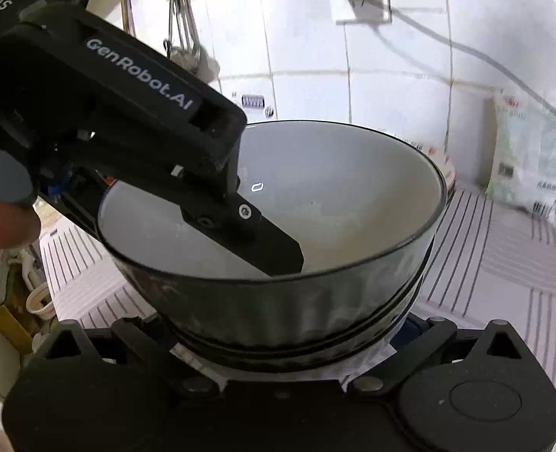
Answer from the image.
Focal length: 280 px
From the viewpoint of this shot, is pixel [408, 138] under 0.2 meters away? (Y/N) N.
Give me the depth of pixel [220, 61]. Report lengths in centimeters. 51.4 centimeters.
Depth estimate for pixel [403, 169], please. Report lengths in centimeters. 11.0 centimeters.
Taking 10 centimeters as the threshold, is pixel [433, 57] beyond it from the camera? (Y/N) Y.
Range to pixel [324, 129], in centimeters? 13.1 centimeters.
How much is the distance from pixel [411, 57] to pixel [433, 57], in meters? 0.030 meters.
